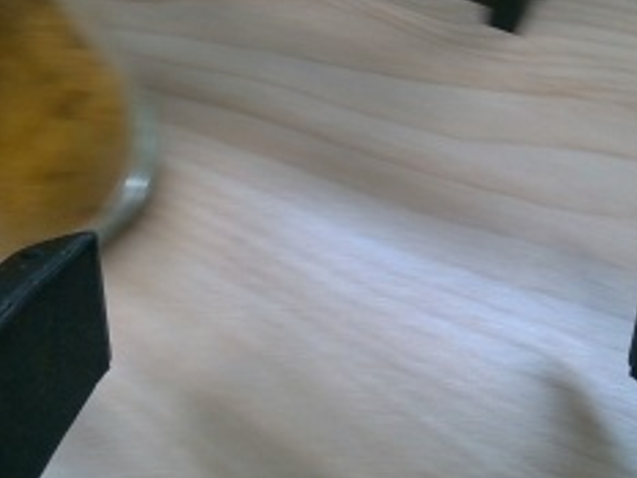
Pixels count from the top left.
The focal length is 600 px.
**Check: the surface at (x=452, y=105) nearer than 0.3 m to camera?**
yes

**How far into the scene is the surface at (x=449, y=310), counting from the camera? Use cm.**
About 12.4 cm from the camera.

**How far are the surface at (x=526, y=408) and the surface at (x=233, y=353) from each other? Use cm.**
Estimated: 5.8 cm.

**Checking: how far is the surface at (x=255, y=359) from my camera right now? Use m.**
The camera is 0.122 m from the surface at (x=255, y=359).

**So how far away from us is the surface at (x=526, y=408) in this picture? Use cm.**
Roughly 11.4 cm from the viewpoint.

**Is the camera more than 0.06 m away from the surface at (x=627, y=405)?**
yes

